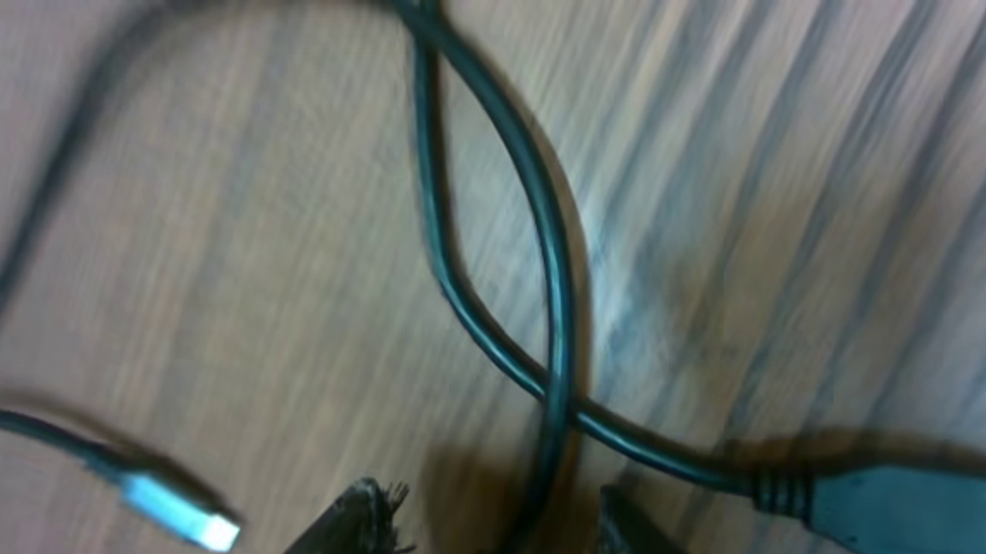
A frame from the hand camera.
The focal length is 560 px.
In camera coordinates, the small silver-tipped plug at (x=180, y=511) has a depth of 5.2 inches.
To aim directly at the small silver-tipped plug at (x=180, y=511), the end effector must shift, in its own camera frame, down.
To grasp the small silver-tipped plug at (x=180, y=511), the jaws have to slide left.
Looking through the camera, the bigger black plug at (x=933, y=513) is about 3.1 inches away.
